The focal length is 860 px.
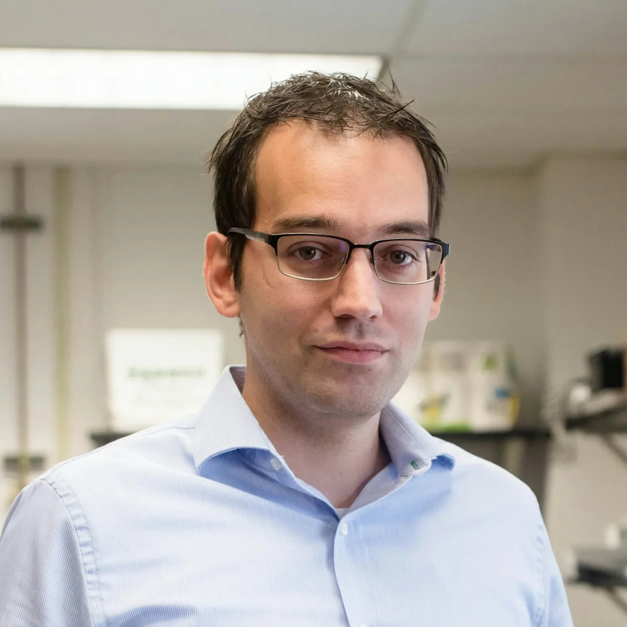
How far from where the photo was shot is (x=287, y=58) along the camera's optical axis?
2660mm

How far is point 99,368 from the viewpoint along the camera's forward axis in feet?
11.3

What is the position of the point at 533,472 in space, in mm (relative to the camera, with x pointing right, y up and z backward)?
(877, -633, -3414)

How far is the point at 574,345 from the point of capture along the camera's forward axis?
3.39 meters

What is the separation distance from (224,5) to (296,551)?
1.77 metres

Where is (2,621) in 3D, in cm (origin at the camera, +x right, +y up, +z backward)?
(-33, -32, -90)

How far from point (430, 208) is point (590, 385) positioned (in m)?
1.98

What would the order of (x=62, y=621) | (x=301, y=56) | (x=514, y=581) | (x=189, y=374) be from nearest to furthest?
1. (x=62, y=621)
2. (x=514, y=581)
3. (x=301, y=56)
4. (x=189, y=374)

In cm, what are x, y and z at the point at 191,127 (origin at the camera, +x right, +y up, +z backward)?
(-44, 68, -311)

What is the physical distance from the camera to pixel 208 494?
0.99 meters

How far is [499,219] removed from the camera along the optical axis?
11.9 feet

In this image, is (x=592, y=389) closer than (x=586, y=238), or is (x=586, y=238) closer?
(x=592, y=389)

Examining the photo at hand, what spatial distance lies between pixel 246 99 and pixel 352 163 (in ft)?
1.02

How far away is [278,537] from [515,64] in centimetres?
216

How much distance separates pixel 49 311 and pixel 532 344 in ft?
6.47

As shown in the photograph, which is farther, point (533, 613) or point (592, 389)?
point (592, 389)

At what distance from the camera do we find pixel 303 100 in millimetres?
1108

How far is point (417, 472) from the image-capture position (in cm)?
108

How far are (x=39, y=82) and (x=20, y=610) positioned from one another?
2221mm

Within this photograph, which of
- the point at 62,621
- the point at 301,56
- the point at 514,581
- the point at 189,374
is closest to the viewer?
the point at 62,621

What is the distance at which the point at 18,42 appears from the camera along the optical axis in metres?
2.51

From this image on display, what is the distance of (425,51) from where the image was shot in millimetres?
2629

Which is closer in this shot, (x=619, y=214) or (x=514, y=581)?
(x=514, y=581)
